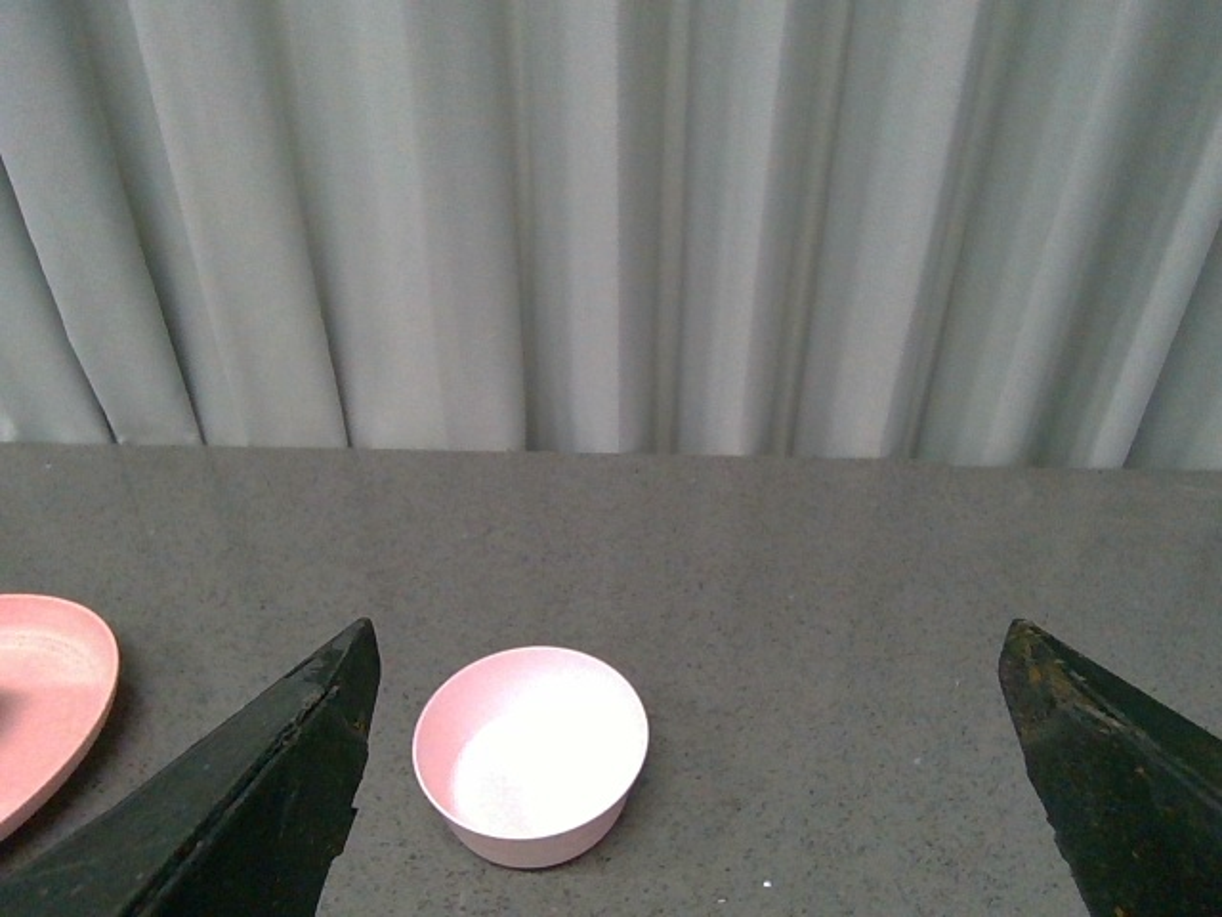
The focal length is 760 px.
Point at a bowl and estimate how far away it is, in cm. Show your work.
Location: (531, 740)
Edge pixels: (475, 853), (576, 651)
Span in the image = sqrt((576 - 475)**2 + (853 - 651)**2) = 226 px
True span ~ 12.2 cm
Depth = focal length * true span / span in the image = 760 * 12.2 / 226 = 41.0 cm
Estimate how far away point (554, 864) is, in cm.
38.1
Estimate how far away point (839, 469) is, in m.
0.72
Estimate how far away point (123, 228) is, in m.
0.64
